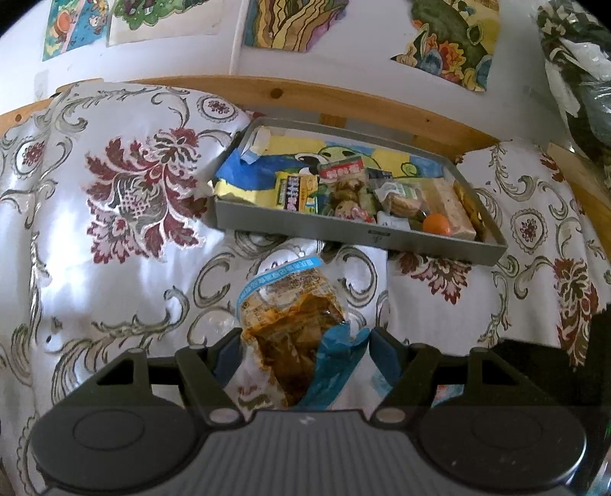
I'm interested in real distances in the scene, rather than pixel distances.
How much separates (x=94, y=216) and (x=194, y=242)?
114mm

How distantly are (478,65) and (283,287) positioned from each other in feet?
2.192

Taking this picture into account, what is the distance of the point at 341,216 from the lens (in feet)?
0.988

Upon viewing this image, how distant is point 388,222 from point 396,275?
64mm

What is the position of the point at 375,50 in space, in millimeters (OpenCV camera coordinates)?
(135, -428, 433)

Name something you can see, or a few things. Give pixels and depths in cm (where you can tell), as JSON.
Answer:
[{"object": "grey tray", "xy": [359, 233], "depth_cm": 28.9}, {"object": "clear-and-blue snack packet", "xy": [294, 323]}]

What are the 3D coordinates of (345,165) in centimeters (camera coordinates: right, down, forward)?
(5.3, -14.2, 38.2)

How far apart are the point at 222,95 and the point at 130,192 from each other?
279 mm

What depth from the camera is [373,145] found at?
0.470 metres

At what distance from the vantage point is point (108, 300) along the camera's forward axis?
0.201 m

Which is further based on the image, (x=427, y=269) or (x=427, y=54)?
(x=427, y=54)

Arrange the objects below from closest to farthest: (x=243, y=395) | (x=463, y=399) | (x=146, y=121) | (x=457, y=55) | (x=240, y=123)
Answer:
(x=463, y=399), (x=243, y=395), (x=146, y=121), (x=240, y=123), (x=457, y=55)

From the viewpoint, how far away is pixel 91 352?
0.165 metres

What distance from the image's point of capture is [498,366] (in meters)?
0.075

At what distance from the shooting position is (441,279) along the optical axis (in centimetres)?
29.4

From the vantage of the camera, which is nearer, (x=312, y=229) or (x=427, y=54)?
(x=312, y=229)

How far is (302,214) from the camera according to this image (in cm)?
27.4

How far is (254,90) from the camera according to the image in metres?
0.423
